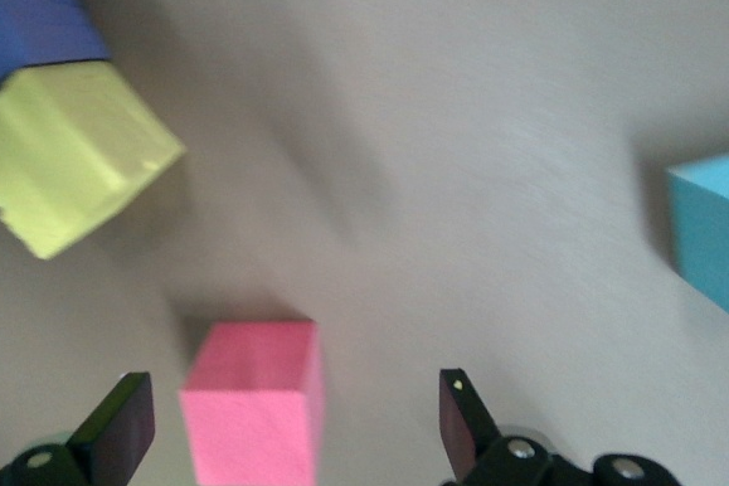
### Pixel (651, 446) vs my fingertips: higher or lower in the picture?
lower

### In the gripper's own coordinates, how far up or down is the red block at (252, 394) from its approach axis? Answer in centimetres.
3.8 cm down

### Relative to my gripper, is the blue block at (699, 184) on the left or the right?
right

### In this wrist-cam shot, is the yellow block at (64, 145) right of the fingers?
no

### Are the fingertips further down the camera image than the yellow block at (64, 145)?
yes

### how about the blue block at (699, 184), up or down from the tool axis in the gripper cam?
up

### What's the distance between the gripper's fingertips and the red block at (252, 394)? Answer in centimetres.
about 7.2 cm

